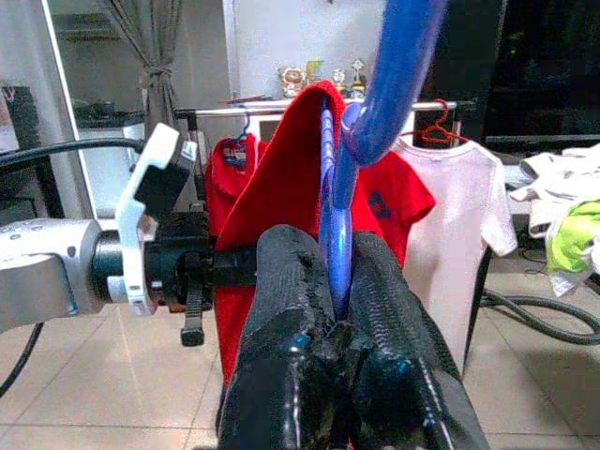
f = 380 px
Is pixel x=176, y=149 or pixel x=161, y=231 the nearer one?
Answer: pixel x=176, y=149
Is pixel x=506, y=179 or pixel x=24, y=312 the nearer one?
Answer: pixel x=24, y=312
Is pixel x=534, y=389 or pixel x=152, y=274 the nearer one?
Answer: pixel x=152, y=274
Pixel x=144, y=178 — depth, in metres? No need to be exact.
Answer: approx. 0.22 m
Give an estimate of the distance between pixel x=24, y=312 and pixel x=161, y=231. [metres] No need to be exact.
Answer: approx. 0.09 m
What is the true 3D distance from pixel x=152, y=274 to pixel x=144, y=178, in metres? No need to be exact.
Answer: approx. 0.07 m
